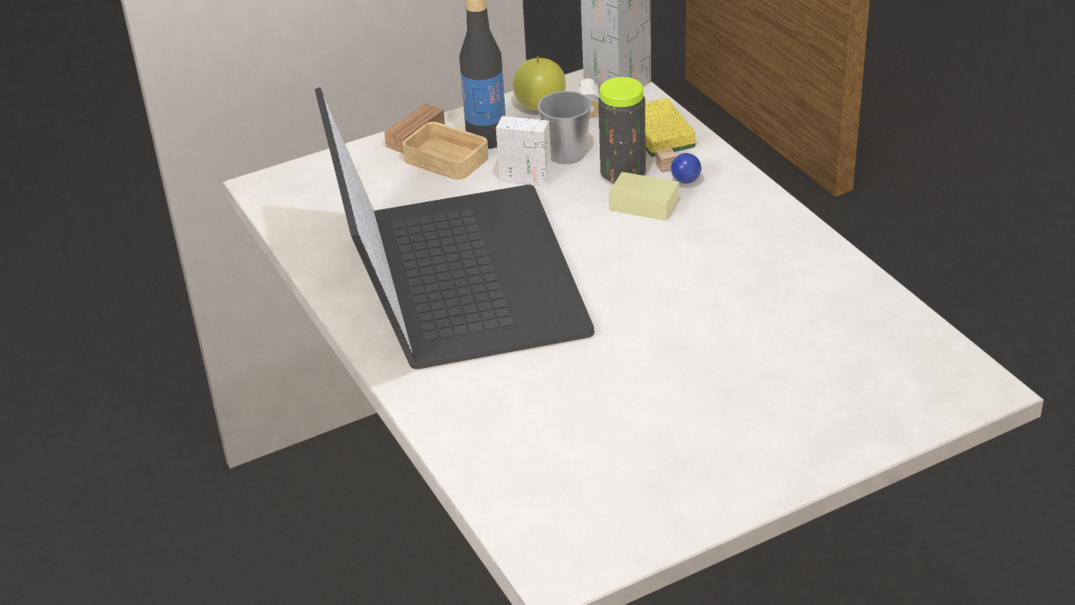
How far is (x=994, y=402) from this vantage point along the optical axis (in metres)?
1.846

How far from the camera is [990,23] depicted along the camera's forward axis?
4.304 m

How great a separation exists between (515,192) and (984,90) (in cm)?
219.2

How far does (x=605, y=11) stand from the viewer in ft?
7.652

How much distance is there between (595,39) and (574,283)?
498 millimetres

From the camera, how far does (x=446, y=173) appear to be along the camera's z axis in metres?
2.270

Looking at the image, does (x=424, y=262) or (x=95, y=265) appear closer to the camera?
(x=424, y=262)

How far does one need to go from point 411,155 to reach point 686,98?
189.2cm

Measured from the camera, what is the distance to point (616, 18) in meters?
2.325

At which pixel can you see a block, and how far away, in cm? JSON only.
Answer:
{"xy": [411, 125], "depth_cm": 233.9}

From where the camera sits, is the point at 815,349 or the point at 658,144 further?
the point at 658,144

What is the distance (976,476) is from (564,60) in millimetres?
1779

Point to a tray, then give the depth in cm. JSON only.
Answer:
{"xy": [445, 150], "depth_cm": 232.3}

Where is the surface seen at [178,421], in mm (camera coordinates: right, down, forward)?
(-714, 236, 3184)

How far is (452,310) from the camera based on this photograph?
6.589ft

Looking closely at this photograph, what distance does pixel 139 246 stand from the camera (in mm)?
3669

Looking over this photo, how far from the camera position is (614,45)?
2356 millimetres

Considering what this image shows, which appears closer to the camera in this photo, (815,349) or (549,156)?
(815,349)

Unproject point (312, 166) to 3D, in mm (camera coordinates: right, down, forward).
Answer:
(-324, -196, 2311)
